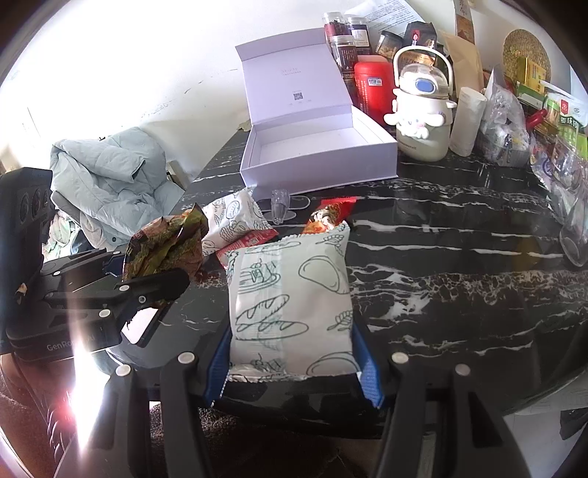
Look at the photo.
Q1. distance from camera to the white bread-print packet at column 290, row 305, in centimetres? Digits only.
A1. 9.7

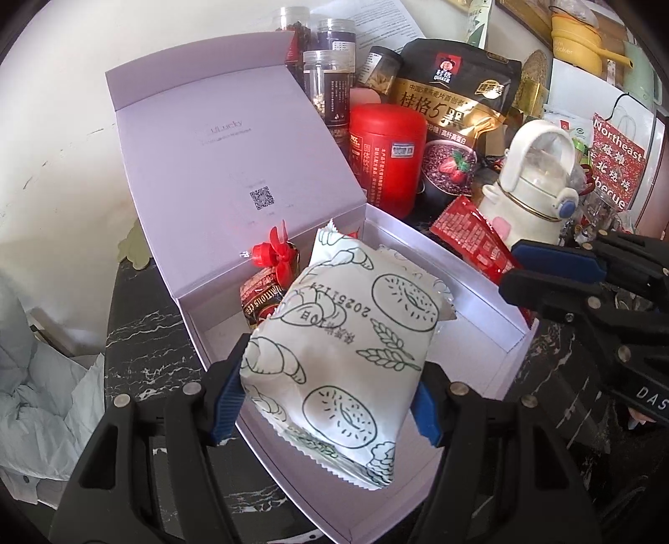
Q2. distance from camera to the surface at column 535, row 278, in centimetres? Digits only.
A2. 8.3

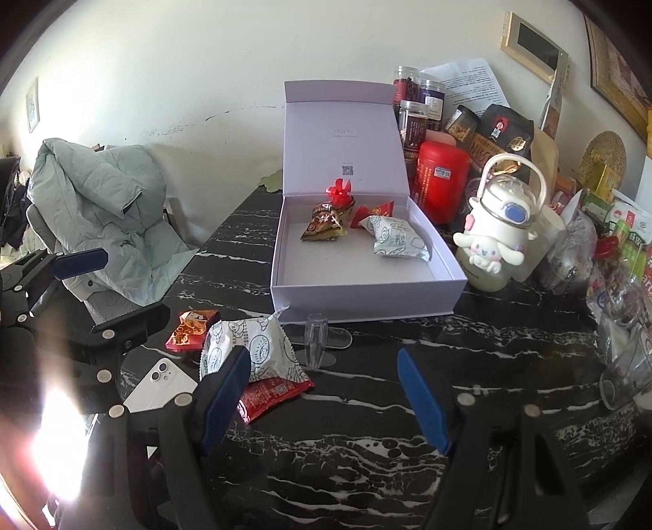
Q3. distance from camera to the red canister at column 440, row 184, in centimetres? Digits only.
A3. 39.7

